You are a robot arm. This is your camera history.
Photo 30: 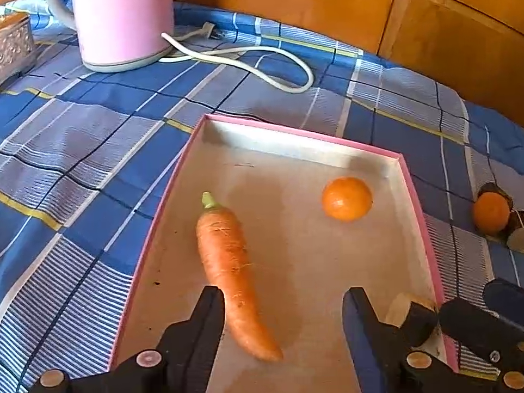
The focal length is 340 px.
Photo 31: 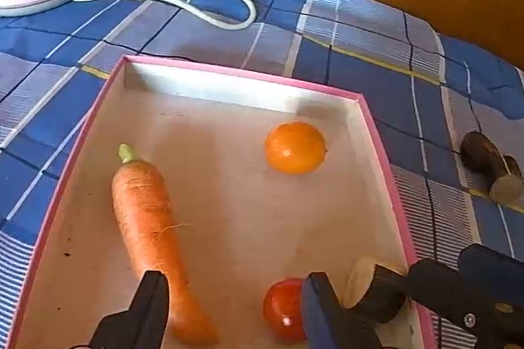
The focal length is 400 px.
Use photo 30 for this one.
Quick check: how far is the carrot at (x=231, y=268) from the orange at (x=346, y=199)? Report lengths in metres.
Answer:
0.105 metres
